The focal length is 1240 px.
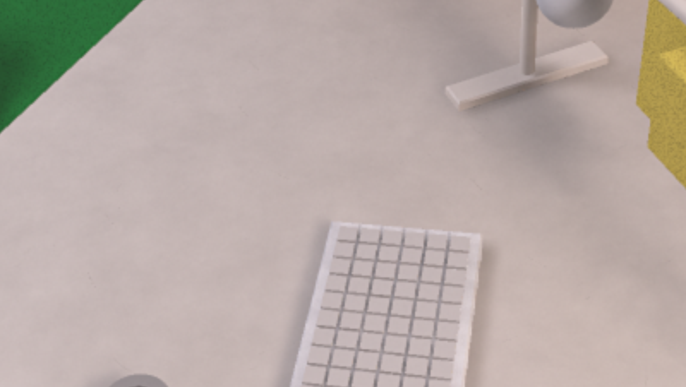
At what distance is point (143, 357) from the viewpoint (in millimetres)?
1001

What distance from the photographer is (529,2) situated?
3.778 feet

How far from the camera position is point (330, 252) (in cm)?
105.3

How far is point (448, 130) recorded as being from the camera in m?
1.177

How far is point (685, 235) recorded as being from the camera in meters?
1.064

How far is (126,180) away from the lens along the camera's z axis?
115.4cm

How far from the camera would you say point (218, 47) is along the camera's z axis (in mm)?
1296

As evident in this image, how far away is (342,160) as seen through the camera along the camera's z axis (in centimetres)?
115.7

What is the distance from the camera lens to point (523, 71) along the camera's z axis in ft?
3.964
